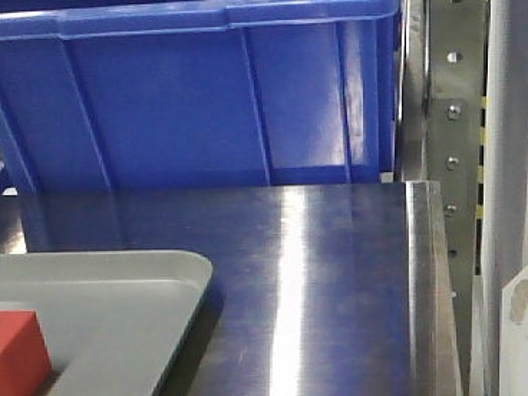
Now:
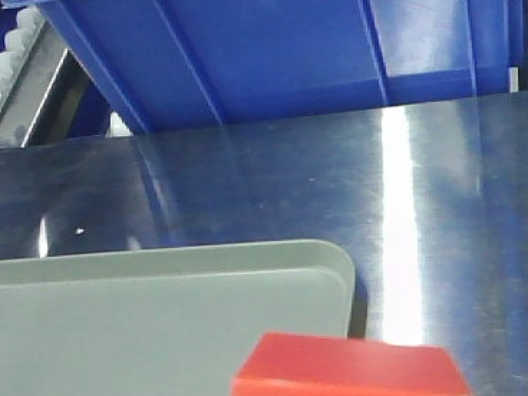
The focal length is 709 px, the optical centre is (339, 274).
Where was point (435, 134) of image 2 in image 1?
[308, 200]
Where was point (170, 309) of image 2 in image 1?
[17, 305]
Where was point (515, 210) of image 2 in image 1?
[371, 248]
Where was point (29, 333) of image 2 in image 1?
out of view
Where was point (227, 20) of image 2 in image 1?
[130, 87]
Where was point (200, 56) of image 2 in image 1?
[100, 121]
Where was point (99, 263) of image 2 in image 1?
out of view
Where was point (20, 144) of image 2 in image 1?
out of view
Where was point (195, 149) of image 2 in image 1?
[80, 204]
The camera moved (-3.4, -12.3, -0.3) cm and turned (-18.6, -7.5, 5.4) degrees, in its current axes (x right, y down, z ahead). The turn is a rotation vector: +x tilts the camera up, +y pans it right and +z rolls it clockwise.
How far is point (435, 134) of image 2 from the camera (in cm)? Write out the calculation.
In image 1: (308, 200)
Lens distortion: small
Without the rotation = (308, 200) rotated by (18.6, 7.5, -5.4) degrees = (384, -51)
Parallax in y = -51 - 134 = -185 px
Pixels from centre = -51 - 274 = -325 px
Depth = (focal length * move down - pixels from centre * move ahead) / parallax = (709 * (-12.3) - (-325) * (-0.3)) / (-185) = (-8720.7 - 97.5) / (-185) = -8818.2 / (-185) = 47.7 cm
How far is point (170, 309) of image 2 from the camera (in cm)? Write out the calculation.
In image 1: (17, 305)
Lens distortion: small
Without the rotation = (17, 305) rotated by (18.6, 7.5, -5.4) degrees = (109, 100)
Parallax in y = 100 - 309 = -209 px
Pixels from centre = 100 - 274 = -174 px
Depth = (focal length * move down - pixels from centre * move ahead) / parallax = (709 * (-12.3) - (-174) * (-0.3)) / (-209) = (-8720.7 - 52.2) / (-209) = -8772.9 / (-209) = 42.0 cm
